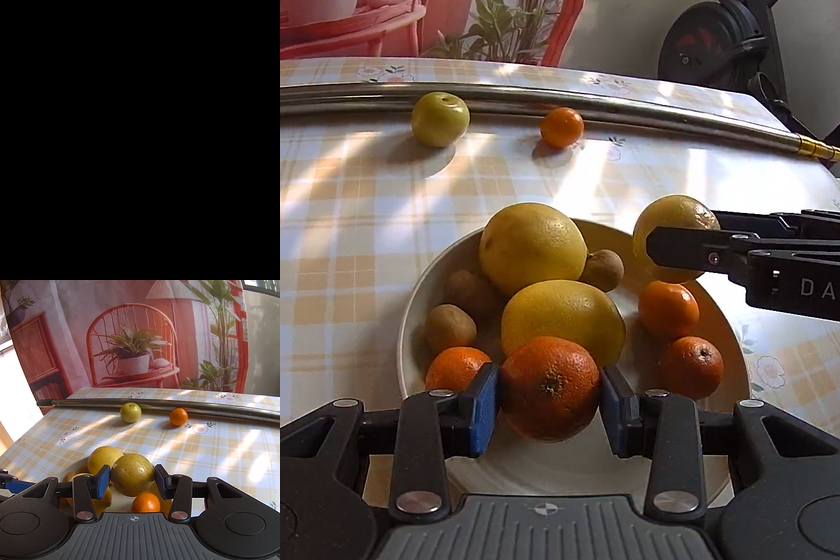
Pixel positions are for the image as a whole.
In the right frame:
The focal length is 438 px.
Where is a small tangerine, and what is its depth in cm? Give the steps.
Location: (561, 129)
Edge pixels: (547, 114), (575, 143)
Apparent size = sqrt((575 - 547)^2 + (143 - 114)^2) = 40 px
True size: about 3.5 cm
Distance = focal length * true size / apparent size = 438 * 3.5 / 40 = 38.3 cm
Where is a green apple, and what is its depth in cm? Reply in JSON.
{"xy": [440, 118], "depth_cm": 31.5}
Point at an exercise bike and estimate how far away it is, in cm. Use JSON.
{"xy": [749, 34], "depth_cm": 103.4}
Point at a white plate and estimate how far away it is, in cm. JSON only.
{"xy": [413, 307], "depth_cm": 21.0}
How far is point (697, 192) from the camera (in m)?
0.396
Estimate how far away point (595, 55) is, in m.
1.478
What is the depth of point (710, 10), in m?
1.158
